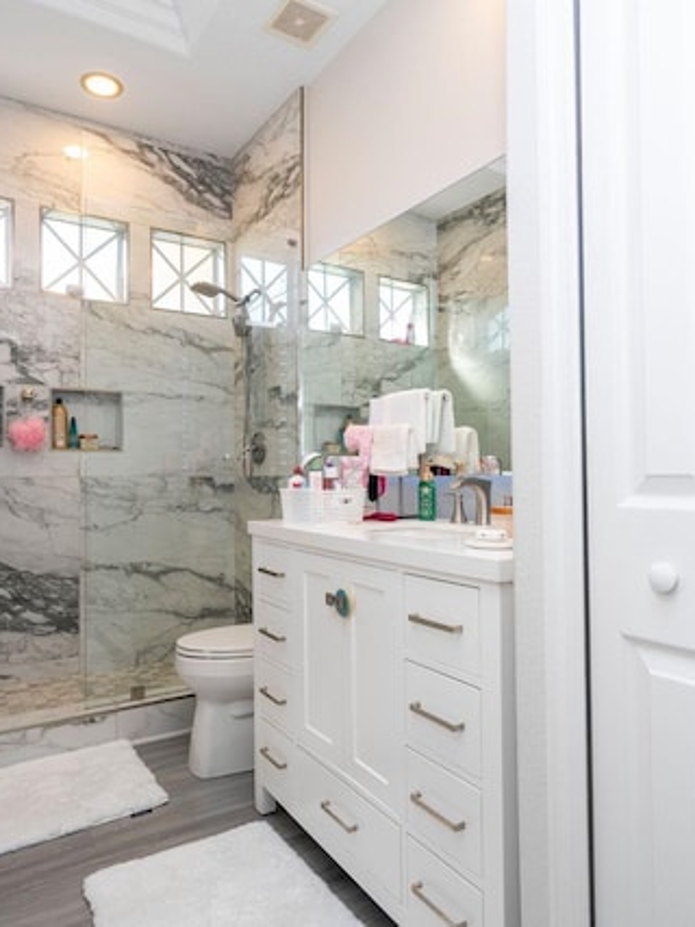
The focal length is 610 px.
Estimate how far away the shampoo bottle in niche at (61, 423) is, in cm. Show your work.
Opposite edges: (60, 398), (60, 450)
True size ≈ 26.2 cm
Size in pixels = 450 - 398 = 52 px
Distance from the camera = focal length * true size / size in pixels = 610 * 26.2 / 52 = 307.3 cm
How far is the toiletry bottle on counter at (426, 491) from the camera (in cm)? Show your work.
Opposite edges: (426, 461), (426, 521)
True size ≈ 20.4 cm
Size in pixels = 521 - 461 = 60 px
Distance from the camera = focal length * true size / size in pixels = 610 * 20.4 / 60 = 207.4 cm
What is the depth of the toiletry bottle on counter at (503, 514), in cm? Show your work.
Opposite edges: (508, 494), (508, 538)
True size ≈ 12.5 cm
Size in pixels = 538 - 494 = 44 px
Distance from the camera = focal length * true size / size in pixels = 610 * 12.5 / 44 = 173.3 cm
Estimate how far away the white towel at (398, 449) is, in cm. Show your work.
Opposite edges: (370, 450), (422, 450)
True size ≈ 18.2 cm
Size in pixels = 422 - 370 = 52 px
Distance from the camera = focal length * true size / size in pixels = 610 * 18.2 / 52 = 213.5 cm
